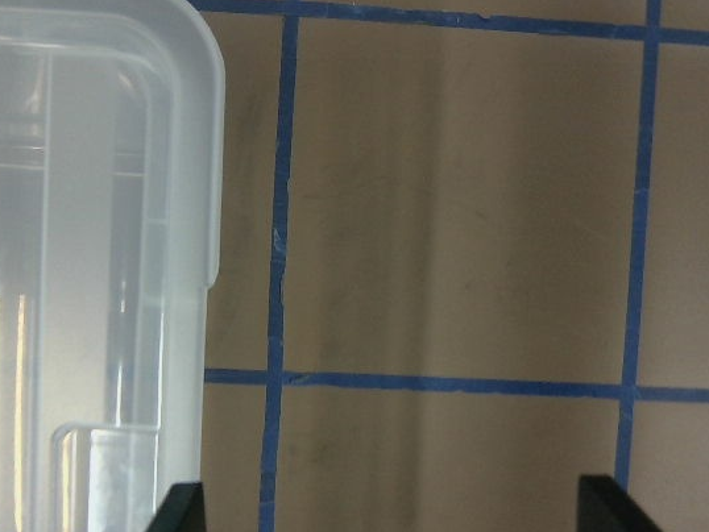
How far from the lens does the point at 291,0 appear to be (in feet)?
1.283

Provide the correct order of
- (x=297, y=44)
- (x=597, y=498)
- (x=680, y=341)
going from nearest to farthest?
1. (x=597, y=498)
2. (x=297, y=44)
3. (x=680, y=341)

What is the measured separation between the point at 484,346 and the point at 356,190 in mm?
134

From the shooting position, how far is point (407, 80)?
1.306ft

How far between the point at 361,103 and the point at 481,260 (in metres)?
0.129

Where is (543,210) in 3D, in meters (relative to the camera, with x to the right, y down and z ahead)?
(0.125, -0.037, 0.408)

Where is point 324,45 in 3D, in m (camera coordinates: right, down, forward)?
(-0.019, -0.141, 0.393)

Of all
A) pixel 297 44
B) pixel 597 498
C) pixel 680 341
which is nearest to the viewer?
pixel 597 498

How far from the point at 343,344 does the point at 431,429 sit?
0.271 feet

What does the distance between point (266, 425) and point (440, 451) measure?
0.383 feet

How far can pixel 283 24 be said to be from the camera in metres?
0.391

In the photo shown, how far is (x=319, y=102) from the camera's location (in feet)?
1.295

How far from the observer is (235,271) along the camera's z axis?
39.5cm

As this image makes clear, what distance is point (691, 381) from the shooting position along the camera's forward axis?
419mm

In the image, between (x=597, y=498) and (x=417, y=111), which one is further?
(x=417, y=111)

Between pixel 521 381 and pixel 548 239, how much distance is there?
96 mm

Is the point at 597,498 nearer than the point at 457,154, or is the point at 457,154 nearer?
the point at 597,498

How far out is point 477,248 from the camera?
406 millimetres

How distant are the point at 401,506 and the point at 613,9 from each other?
1.170 feet

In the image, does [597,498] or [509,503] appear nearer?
[597,498]

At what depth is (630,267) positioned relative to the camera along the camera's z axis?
0.413 metres

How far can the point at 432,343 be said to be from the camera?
40.6 centimetres

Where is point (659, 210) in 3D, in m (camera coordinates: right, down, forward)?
(0.203, -0.037, 0.413)
